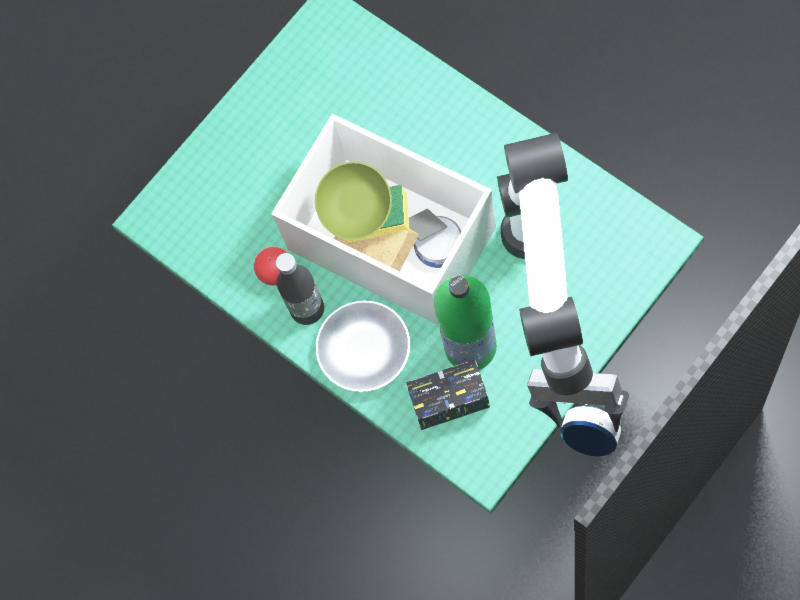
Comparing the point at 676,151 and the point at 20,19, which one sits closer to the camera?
the point at 676,151

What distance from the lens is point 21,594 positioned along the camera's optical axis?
11.624 ft

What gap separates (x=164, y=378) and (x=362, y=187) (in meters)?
0.98

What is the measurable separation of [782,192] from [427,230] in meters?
1.09

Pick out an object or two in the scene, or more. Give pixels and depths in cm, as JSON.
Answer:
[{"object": "tile", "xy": [426, 224], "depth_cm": 290.7}, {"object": "bottle", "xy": [298, 291], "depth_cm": 278.0}]

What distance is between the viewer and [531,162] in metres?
2.32

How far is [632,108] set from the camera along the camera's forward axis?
3759mm

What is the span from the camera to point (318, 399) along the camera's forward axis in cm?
361.6

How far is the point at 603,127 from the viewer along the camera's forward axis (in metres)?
3.75

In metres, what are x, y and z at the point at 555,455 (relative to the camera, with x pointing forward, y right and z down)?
(3.528, 0.319, 0.319)

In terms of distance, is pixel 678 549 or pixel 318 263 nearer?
pixel 318 263

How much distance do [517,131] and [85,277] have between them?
119.4 cm

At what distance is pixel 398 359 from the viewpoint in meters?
2.87

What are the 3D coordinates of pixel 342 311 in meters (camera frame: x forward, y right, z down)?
(2.900, -0.097, 0.019)

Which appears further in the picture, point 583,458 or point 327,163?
point 583,458

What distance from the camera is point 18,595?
354.3cm

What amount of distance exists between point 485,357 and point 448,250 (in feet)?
0.66

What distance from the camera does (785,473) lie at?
3.47 meters
